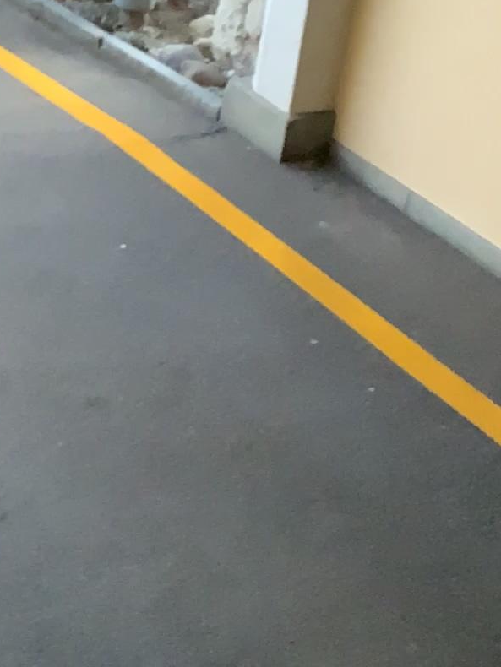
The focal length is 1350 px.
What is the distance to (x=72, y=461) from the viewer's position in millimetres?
3887

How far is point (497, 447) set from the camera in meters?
4.26

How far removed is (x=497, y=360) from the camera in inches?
185

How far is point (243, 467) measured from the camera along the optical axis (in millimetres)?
4001

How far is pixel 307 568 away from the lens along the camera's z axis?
3659 millimetres
